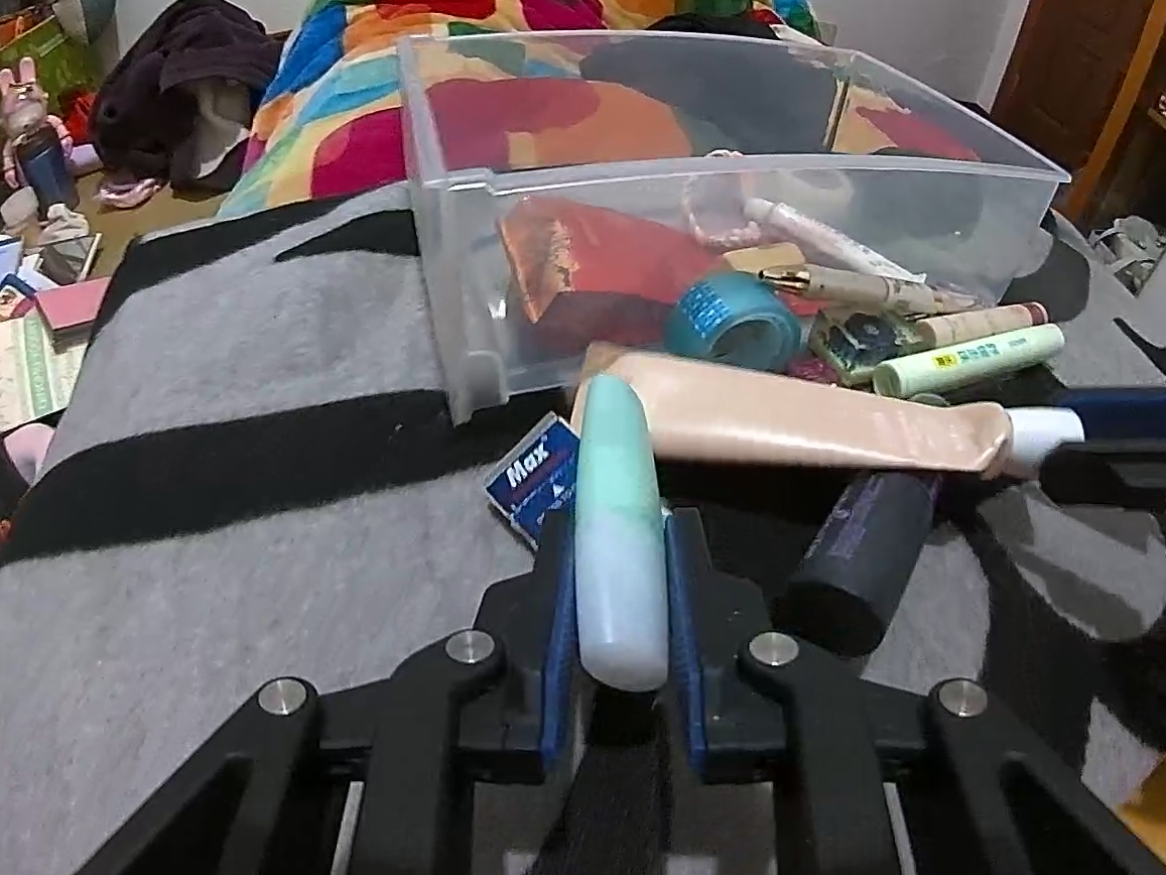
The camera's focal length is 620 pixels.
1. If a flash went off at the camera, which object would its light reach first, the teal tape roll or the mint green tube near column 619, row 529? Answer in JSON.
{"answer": "the mint green tube"}
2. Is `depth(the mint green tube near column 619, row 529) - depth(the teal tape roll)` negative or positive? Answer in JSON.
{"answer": "negative"}
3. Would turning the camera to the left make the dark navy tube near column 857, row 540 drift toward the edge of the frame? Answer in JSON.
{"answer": "yes"}
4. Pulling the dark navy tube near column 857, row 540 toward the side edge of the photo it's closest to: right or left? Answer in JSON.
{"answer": "right"}
